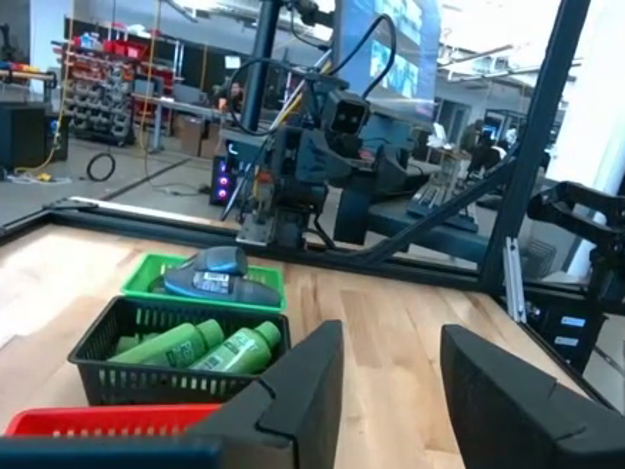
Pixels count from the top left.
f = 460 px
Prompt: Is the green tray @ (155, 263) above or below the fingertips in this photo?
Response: Above

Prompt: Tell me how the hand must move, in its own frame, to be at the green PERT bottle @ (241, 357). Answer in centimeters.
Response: 9.3 centimetres left, 13.0 centimetres down and 20.2 centimetres forward

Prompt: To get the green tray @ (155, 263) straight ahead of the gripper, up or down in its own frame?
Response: Down

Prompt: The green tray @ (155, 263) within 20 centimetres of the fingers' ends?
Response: Nope

